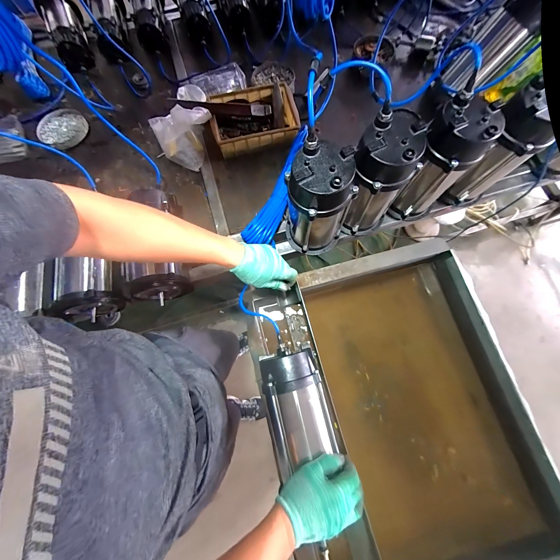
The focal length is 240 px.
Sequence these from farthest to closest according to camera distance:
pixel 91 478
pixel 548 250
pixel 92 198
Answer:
pixel 548 250 → pixel 92 198 → pixel 91 478

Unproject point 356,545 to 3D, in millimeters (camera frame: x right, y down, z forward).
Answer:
(166, 573, 510)

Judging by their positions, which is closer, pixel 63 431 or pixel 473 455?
pixel 63 431

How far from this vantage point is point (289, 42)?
0.77 meters

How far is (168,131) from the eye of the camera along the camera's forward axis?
0.64 metres

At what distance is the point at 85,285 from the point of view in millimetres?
512

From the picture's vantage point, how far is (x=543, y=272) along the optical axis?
135.1cm

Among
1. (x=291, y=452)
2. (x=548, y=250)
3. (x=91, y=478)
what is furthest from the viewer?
(x=548, y=250)

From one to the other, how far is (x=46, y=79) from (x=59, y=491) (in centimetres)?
111.4

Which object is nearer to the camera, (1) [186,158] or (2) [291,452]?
(2) [291,452]

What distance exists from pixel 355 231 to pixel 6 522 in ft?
2.15

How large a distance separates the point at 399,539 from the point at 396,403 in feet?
0.99

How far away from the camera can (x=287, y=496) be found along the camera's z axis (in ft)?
1.19

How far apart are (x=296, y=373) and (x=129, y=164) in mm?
756

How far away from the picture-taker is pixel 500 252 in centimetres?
142.0

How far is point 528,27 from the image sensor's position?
54.4 centimetres

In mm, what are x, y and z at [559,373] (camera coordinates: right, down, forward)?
(1561, 522, 1321)

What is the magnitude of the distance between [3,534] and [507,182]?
1040mm

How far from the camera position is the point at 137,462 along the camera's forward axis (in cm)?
24.8

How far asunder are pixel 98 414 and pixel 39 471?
5.4 cm

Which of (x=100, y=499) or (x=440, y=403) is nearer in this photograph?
(x=100, y=499)

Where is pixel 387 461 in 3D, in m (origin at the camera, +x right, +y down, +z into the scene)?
(0.305, 0.516, 0.674)

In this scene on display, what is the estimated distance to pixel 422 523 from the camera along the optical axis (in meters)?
0.60
